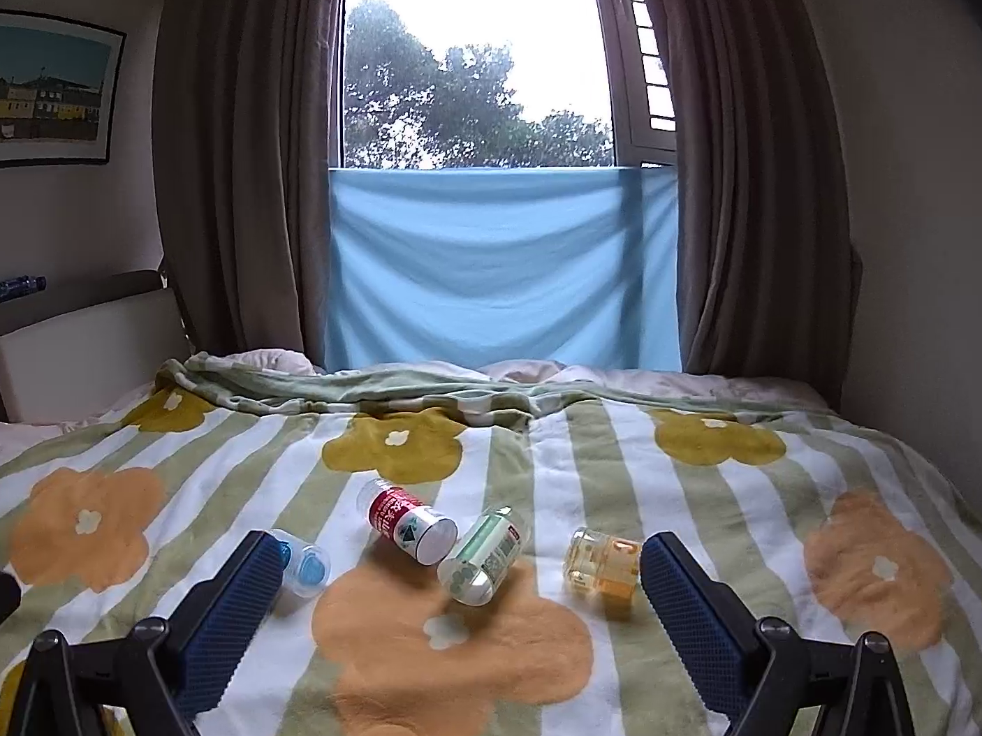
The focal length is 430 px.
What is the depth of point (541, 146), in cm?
106.7
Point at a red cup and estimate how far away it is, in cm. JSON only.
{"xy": [408, 521], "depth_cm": 46.5}
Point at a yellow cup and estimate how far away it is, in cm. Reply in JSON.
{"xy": [601, 563], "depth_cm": 38.9}
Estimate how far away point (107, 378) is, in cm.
81.6
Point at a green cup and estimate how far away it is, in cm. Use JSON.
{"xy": [485, 555], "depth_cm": 40.2}
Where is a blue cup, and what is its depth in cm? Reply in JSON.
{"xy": [304, 563], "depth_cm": 40.7}
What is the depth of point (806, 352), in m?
0.949
